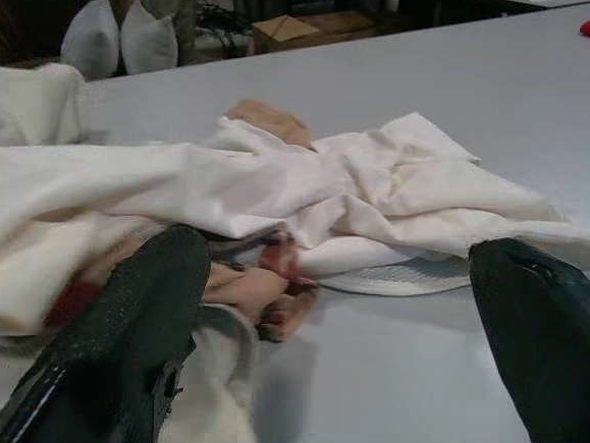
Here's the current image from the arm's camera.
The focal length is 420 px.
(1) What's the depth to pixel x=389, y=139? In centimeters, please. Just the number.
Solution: 33.5
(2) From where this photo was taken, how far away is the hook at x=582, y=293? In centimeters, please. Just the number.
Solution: can't see any hook
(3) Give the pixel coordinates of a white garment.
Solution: x=313, y=191
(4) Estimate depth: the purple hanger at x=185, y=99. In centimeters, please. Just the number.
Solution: no purple hanger in view
